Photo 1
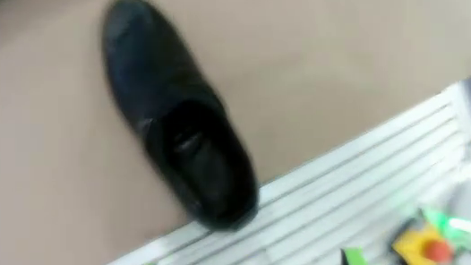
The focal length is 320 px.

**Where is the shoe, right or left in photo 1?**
left

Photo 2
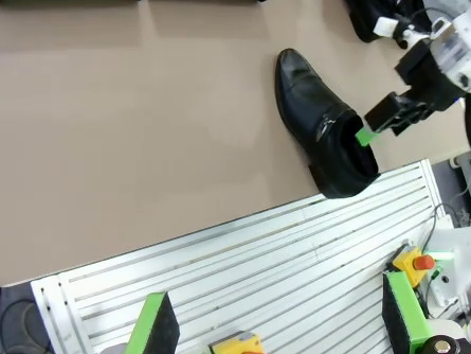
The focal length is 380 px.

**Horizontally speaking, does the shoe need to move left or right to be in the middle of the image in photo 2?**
left

